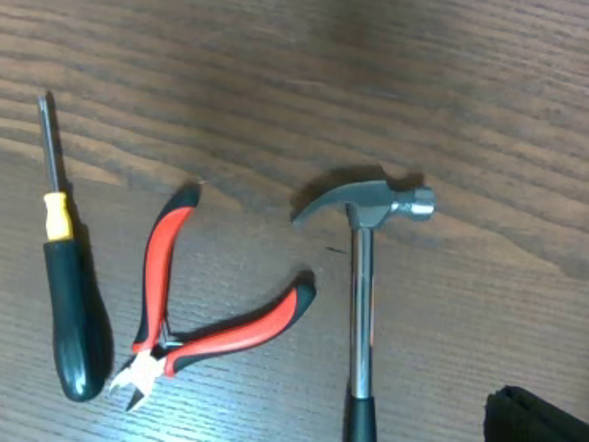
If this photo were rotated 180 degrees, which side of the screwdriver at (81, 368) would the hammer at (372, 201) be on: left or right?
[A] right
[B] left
B
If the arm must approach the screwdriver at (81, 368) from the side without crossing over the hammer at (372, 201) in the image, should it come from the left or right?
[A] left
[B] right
A
